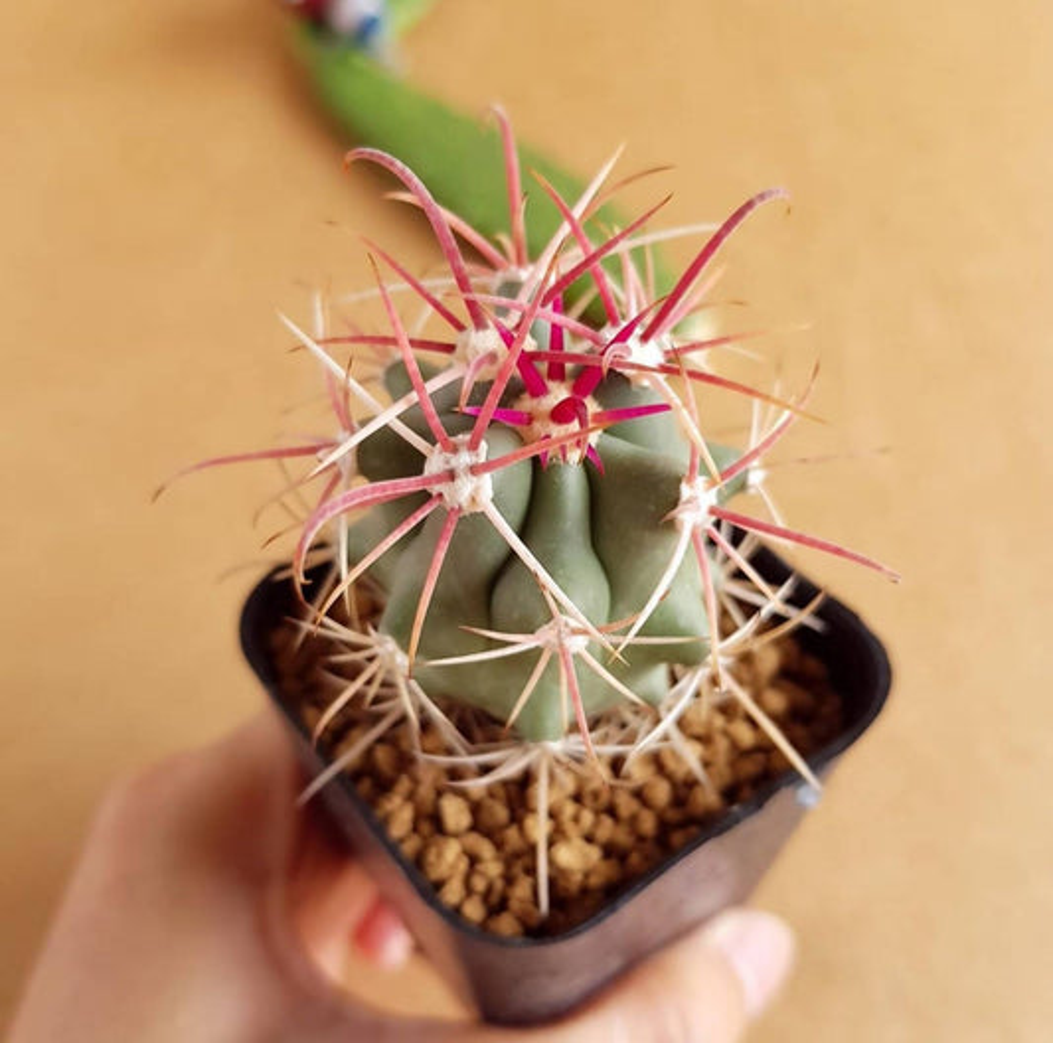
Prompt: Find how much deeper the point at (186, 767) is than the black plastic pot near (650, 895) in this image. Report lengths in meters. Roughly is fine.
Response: 0.06 metres

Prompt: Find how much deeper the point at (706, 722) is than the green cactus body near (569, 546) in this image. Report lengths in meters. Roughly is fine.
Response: 0.04 metres

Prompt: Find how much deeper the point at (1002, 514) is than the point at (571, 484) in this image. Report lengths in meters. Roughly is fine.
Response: 0.14 metres

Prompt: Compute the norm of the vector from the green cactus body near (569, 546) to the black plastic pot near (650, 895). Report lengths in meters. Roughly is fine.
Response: 0.06 metres

